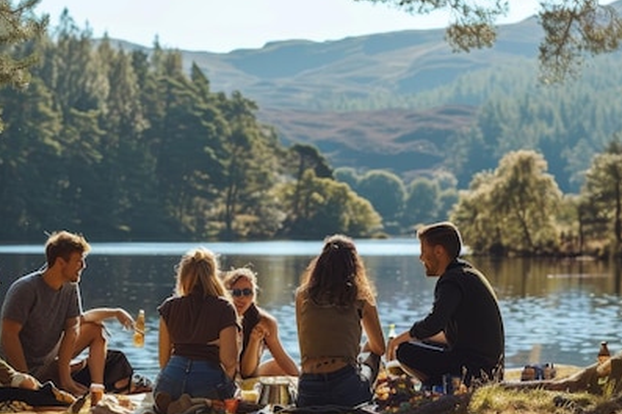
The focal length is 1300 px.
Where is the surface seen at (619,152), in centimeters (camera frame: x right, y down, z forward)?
(1445, -253, 6107)

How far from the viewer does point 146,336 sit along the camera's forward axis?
21.9 meters

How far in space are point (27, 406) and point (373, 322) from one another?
7.92 ft

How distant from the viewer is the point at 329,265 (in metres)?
7.82

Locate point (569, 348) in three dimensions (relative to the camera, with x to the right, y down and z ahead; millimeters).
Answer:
(4346, 2385, 21853)

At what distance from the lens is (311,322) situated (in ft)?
25.8

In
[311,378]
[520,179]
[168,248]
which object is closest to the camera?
[311,378]

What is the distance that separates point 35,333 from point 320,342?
7.52 feet

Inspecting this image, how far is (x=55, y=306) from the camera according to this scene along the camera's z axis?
29.3 feet

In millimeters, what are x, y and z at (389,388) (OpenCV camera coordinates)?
(512, 1184, 8469)

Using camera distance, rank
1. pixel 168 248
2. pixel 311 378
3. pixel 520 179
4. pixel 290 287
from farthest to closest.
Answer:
pixel 168 248 > pixel 520 179 > pixel 290 287 > pixel 311 378

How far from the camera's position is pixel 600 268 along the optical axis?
48.5 m

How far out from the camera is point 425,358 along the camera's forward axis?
8.22 m

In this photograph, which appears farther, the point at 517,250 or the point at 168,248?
the point at 168,248

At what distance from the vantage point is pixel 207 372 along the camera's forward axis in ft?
26.7

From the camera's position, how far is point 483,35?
41.7 feet

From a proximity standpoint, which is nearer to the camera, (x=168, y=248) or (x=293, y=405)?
(x=293, y=405)

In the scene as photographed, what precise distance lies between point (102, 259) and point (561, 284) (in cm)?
2380

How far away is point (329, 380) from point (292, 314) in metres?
21.1

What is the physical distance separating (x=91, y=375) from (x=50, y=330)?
1.73 ft

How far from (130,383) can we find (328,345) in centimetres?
250

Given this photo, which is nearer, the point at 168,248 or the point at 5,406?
the point at 5,406

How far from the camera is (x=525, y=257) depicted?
57.9m
